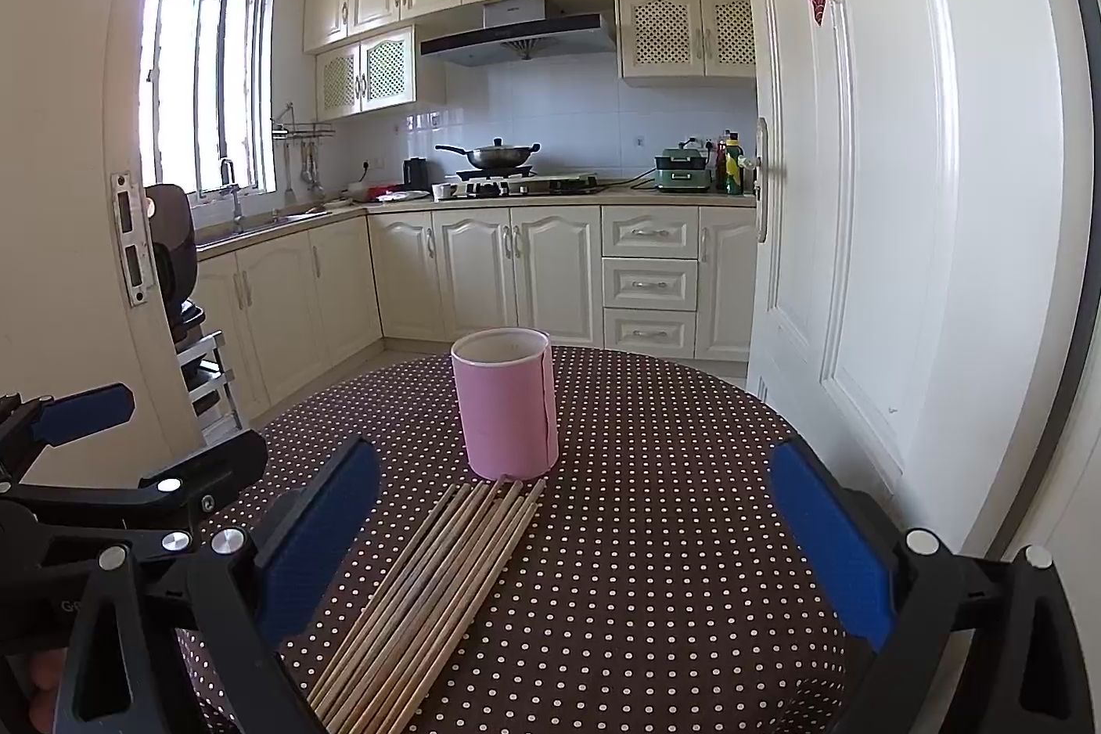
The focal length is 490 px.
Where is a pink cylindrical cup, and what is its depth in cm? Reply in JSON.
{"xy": [503, 368], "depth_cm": 34.8}
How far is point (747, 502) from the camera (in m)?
0.333
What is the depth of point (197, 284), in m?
1.275
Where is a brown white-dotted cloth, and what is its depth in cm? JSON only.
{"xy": [655, 648], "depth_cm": 21.7}
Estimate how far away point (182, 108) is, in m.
1.555
